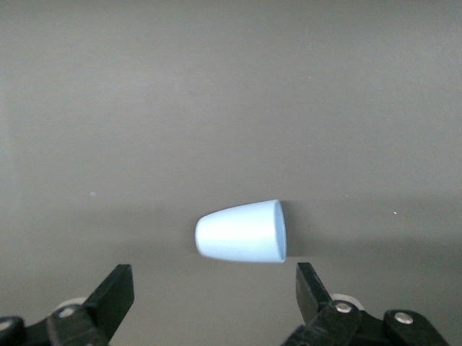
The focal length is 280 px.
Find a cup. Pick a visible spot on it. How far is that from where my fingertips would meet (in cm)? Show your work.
Where the fingertips would meet: at (215, 281), depth ≈ 16.4 cm
Cup: at (242, 233), depth ≈ 33.4 cm
Ahead = object depth - fingertip depth = 33.4 - 16.4 = 17.0 cm
Right of the fingertips ≈ 2.2 cm
Down from the fingertips ≈ 0.7 cm
Straight-line distance = √(ahead² + right² + down²) = √(17.0² + 2.2² + 0.7²) = 17.2 cm
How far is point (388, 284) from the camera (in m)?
0.377
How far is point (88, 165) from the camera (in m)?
0.436
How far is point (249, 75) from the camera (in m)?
0.373
